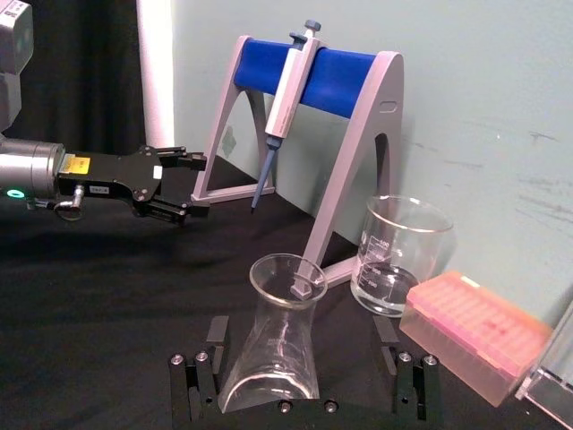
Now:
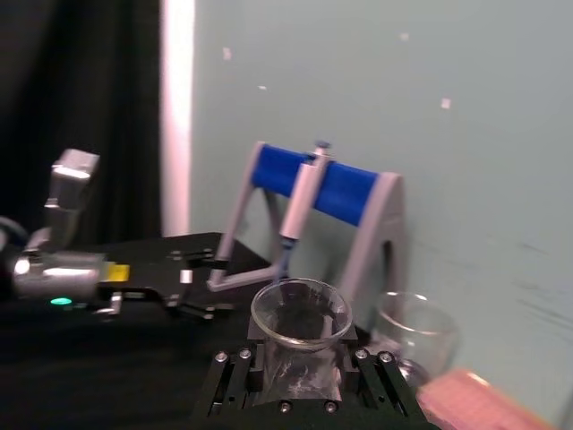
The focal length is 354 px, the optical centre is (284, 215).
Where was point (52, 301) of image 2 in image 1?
[8, 193]
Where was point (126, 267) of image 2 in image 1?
[88, 160]
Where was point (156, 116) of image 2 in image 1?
[130, 21]
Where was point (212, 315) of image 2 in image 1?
[187, 212]
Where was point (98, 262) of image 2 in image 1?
[53, 151]
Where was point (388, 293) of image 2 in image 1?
[380, 197]
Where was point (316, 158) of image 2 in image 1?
[305, 41]
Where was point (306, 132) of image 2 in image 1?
[296, 26]
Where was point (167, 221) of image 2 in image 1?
[151, 143]
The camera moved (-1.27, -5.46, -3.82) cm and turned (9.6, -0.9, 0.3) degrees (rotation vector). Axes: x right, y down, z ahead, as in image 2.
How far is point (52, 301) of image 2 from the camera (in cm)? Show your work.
Same point in image 1: (8, 193)
Lens distortion: small
Without the rotation = (8, 193) rotated by (-9.6, 0.9, -0.3) degrees = (16, 254)
Shift in y = 254 − 301 = -47 px
Pixels from centre = 254 − 215 = 39 px
Depth = (focal length × move down − pixels from centre × move ahead) / shift = (354 × (-5.46) − 39 × (-3.82)) / (-47) = (-1932.84 − (-148.98)) / (-47) = -1783.86 / (-47) = 38.0 cm
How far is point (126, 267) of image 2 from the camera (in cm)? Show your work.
Same point in image 1: (88, 160)
Lens distortion: small
Without the rotation = (88, 160) rotated by (-9.6, 0.9, -0.3) degrees = (97, 221)
Shift in y = 221 − 267 = -46 px
Pixels from centre = 221 − 215 = 6 px
Depth = (focal length × move down − pixels from centre × move ahead) / shift = (354 × (-5.46) − 6 × (-3.82)) / (-46) = (-1932.84 − (-22.92)) / (-46) = -1909.92 / (-46) = 41.5 cm
